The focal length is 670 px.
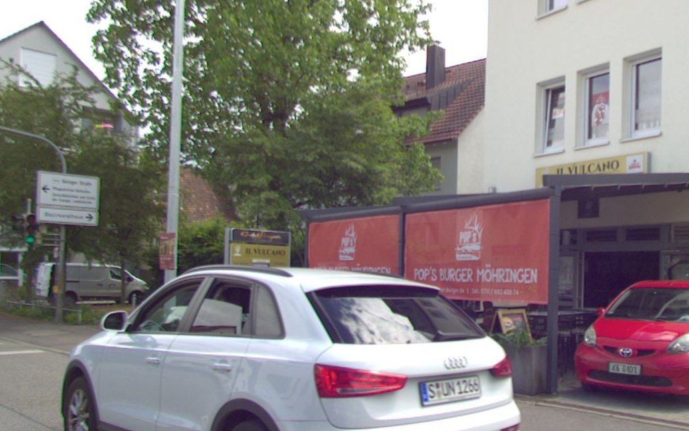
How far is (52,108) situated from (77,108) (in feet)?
18.0

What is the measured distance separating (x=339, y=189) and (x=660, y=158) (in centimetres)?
1190

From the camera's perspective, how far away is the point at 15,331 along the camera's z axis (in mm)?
18788

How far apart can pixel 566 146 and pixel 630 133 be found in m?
1.57

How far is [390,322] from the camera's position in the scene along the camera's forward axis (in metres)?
5.18

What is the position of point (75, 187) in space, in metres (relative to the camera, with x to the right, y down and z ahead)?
(-7.74, -0.74, 21.09)

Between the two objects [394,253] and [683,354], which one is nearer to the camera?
[683,354]

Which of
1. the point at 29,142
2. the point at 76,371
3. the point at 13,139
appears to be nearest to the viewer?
the point at 76,371

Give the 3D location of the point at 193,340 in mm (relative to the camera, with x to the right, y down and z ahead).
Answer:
(-3378, 2808, 15832)

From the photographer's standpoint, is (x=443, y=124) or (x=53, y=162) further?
(x=443, y=124)

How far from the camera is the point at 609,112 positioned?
1400cm

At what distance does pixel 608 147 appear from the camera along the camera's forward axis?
1360 cm

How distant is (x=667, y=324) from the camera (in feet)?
24.6

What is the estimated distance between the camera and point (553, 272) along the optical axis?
8.24 meters

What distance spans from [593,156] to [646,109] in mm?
1445

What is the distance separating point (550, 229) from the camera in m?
8.42

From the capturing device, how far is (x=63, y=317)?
830 inches

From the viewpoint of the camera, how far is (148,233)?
97.8 ft

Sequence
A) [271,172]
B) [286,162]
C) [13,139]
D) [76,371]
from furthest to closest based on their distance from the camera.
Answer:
[13,139] → [286,162] → [271,172] → [76,371]

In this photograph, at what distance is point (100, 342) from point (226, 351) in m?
3.82

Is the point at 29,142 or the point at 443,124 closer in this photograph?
the point at 29,142

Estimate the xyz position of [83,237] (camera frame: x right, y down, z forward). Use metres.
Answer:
(-8.18, 0.74, 22.87)

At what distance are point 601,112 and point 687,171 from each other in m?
4.47
